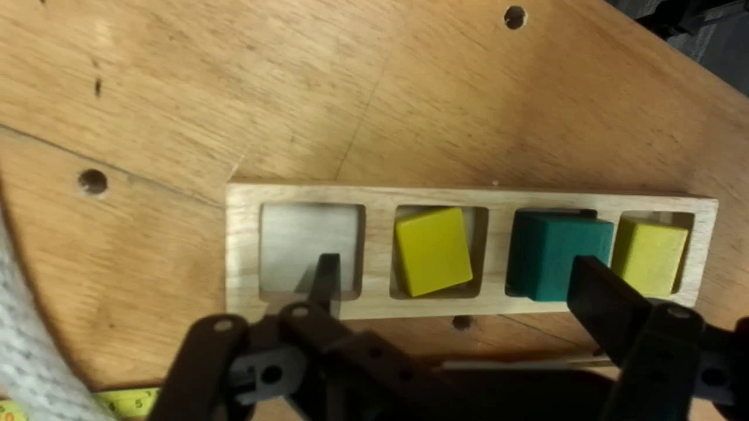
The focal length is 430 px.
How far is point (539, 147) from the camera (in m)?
0.18
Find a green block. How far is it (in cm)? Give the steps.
Location: (555, 237)
Edge pixels: (554, 300), (564, 214)
Size in the image = √((564 - 554)² + (300 - 214)²) = 87 px
Physical size ≈ 3.4 cm
Distance = focal length · physical size / size in the image = 430 · 3.4 / 87 = 16.8 cm
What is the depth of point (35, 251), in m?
0.15
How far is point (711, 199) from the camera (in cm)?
19.2
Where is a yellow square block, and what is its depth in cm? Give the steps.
Location: (430, 233)
Edge pixels: (427, 213), (441, 288)
Size in the image = √((441 - 427)² + (288 - 213)²) = 76 px
Physical size ≈ 3.1 cm
Distance = focal length · physical size / size in the image = 430 · 3.1 / 76 = 17.5 cm
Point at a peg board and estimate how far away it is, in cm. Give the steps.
Location: (378, 302)
Edge pixels: (469, 314), (472, 188)
Size in the image = √((472 - 469)² + (314 - 188)²) = 126 px
Physical size ≈ 5.3 cm
Distance = focal length · physical size / size in the image = 430 · 5.3 / 126 = 18.1 cm
